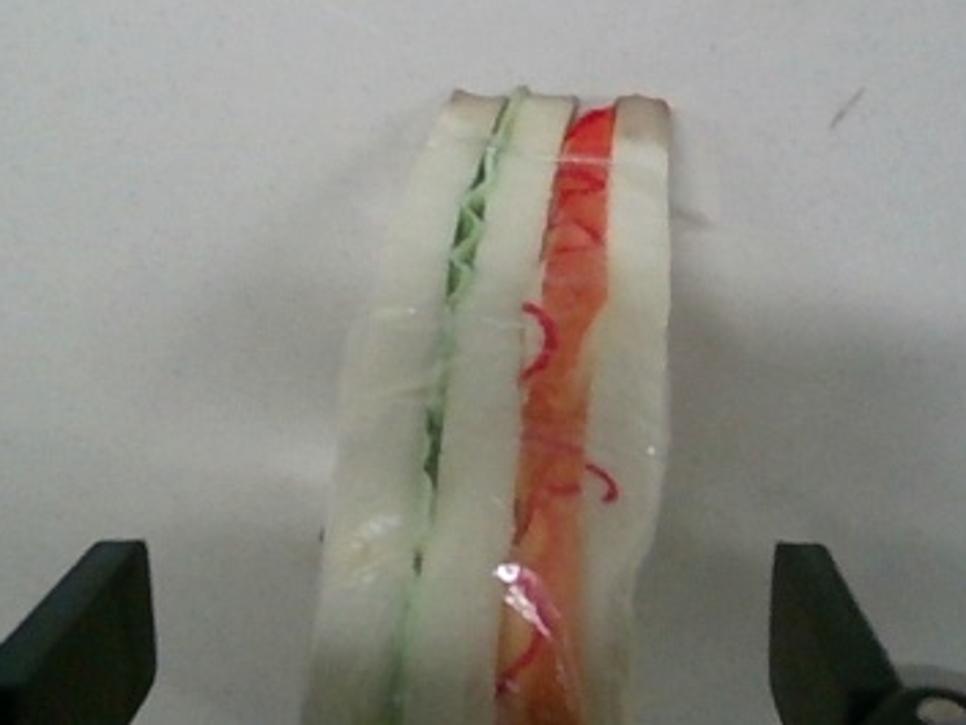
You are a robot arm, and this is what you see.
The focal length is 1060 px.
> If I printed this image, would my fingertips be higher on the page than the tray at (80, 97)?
No
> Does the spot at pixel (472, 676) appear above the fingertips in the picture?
No
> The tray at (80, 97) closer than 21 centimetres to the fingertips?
Yes
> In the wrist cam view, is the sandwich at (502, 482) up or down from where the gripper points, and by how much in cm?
Up: 2.0 centimetres
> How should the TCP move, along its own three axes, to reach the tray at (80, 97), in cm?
Left: 8.6 centimetres, up: 6.7 centimetres, forward: 7.1 centimetres
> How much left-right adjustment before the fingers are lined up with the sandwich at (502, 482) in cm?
Right: 0.6 centimetres
